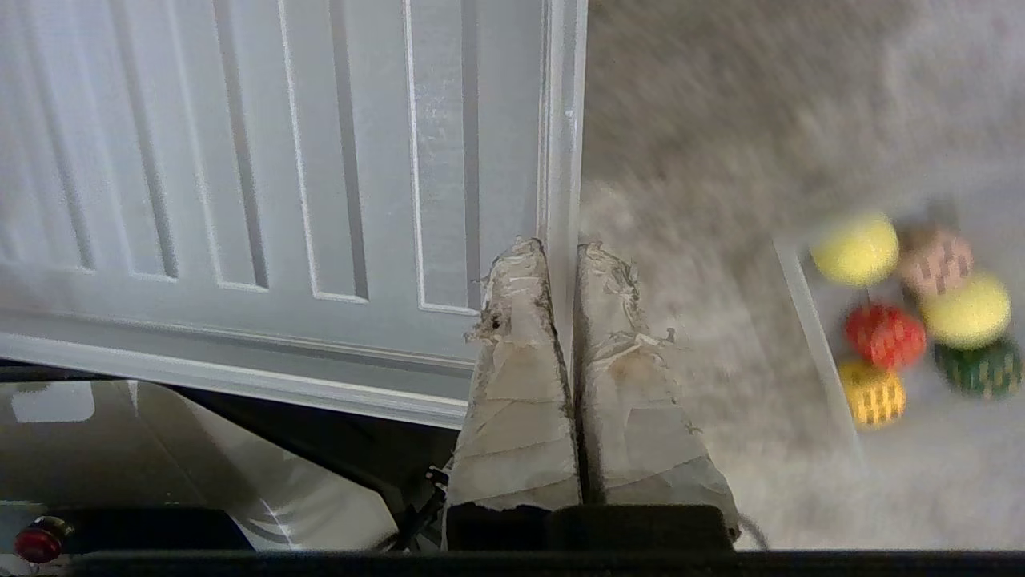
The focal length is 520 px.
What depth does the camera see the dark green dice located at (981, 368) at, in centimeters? 46.8
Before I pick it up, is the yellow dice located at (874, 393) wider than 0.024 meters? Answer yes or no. Yes
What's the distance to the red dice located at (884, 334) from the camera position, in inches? 17.9
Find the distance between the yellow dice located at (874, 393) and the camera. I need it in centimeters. 47.5
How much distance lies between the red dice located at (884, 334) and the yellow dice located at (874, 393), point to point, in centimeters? 6.0
